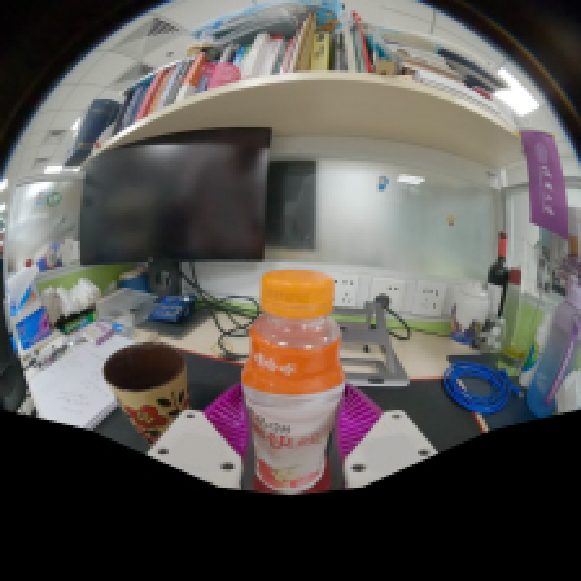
**Question:** Taking 20cm as the threshold, is the desk at 426,356 beyond it from the camera? True or false?
**Answer:** true

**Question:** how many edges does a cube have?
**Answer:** 12

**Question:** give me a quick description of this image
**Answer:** A fisheye view of a cluttered office desk, with a gripper around an orange-capped drink bottle, a patterned cup to its left, a dark monitor behind and a shelf of books above.

**Question:** Assess if the shelf at 286,105 is at a larger distance from the camera than the monitor at 175,201. True or false?
**Answer:** false

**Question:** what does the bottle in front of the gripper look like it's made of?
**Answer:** Plastic

**Question:** Guess how far the surface at 110,195 is from the lens. Use centimetres. A rough figure will do.
**Answer:** 41cm

**Question:** Distance of the surface at 333,99 from the lens? Use centimetres. A rough figure will do.
**Answer:** 29cm

